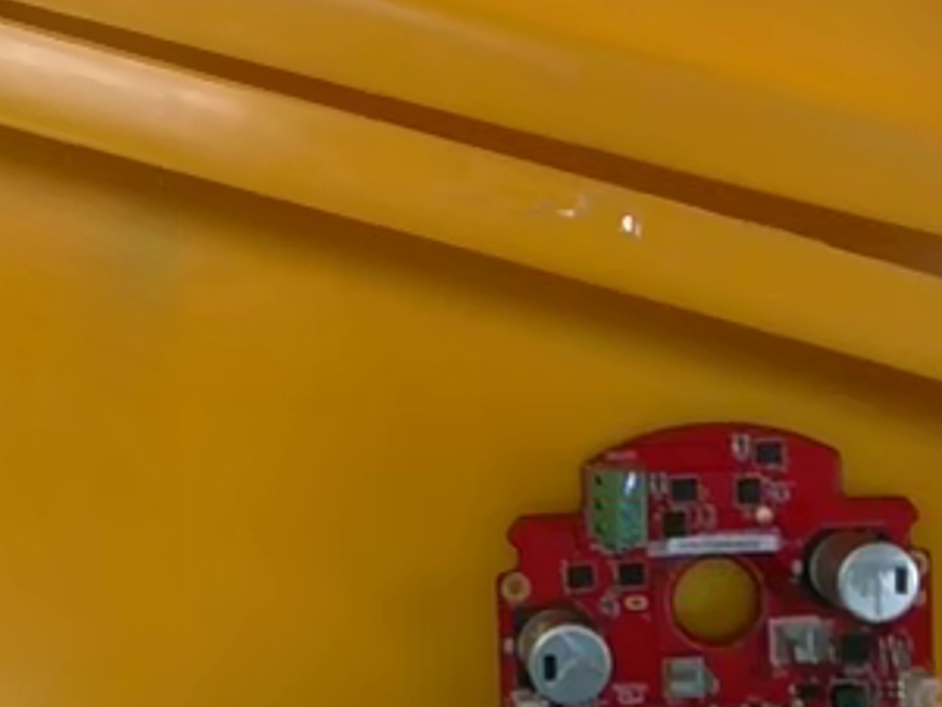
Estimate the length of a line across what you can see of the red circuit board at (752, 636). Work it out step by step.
True size ≈ 9.0 cm
Edge pixels: (503, 648), (931, 629)
Apparent size = √((931 - 503)² + (648 - 629)²) = 428 px
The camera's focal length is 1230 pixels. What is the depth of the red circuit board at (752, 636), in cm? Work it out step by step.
Distance from the camera = focal length · true size / apparent size = 1230 · 9.0 / 428 = 25.9 cm
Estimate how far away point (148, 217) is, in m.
0.250
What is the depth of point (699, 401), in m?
0.256
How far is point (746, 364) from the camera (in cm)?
25.5
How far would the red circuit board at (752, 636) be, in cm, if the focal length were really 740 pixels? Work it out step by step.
Distance from the camera = focal length · true size / apparent size = 740 · 9.0 / 428 = 15.6 cm
